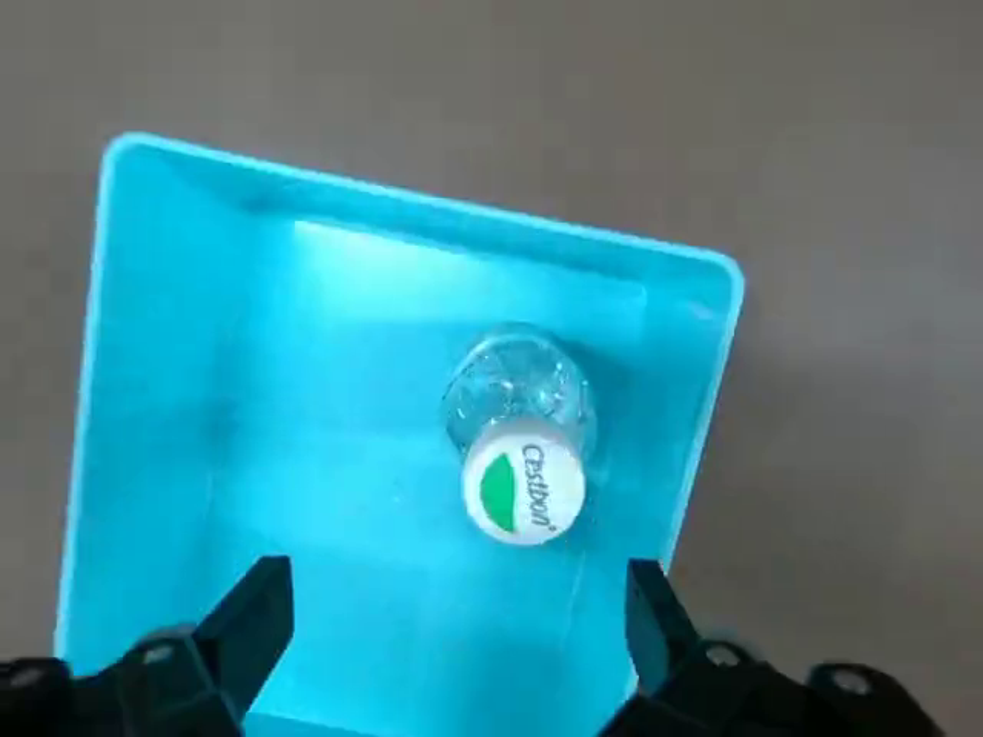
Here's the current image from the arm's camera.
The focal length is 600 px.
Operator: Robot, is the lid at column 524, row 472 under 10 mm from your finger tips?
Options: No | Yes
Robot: No
